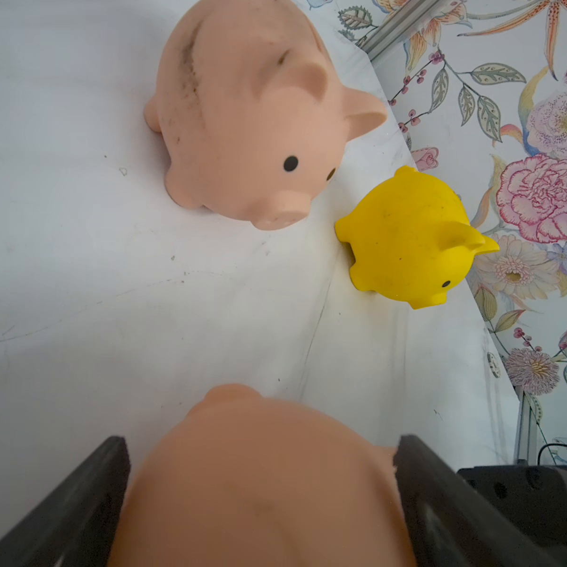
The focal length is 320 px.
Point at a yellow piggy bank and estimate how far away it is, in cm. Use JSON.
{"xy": [416, 243], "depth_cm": 25.8}
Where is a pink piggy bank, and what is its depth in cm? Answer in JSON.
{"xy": [253, 109], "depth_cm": 13.7}
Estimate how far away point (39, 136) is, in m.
0.150
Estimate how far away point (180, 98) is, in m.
0.152
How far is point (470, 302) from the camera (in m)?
0.577
